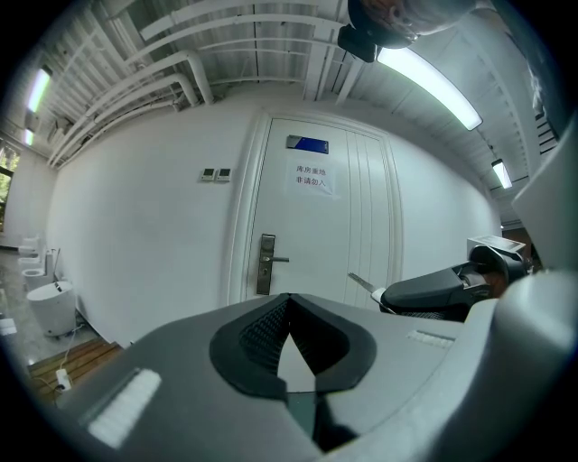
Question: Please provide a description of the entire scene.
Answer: The wide-angle view shows a white room with a closed, light-coloured door bearing a blue sign, a paper notice and a metal handle plate. Pipes and tube lights run along the white ceiling, and white toilet-like fixtures stand at the left near a wooden floor section. Dark gripper jaws occupy the foreground, and a dark mechanical device is visible at the right.

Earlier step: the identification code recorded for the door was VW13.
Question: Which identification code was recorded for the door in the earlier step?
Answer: The recorded identification code was VW13.

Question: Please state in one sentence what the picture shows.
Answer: The picture shows a closed, light-coloured door in a white-walled room, seen through a fisheye camera with a dark gripper in the foreground.

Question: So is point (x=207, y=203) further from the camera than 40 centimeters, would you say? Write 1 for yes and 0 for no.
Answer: 1

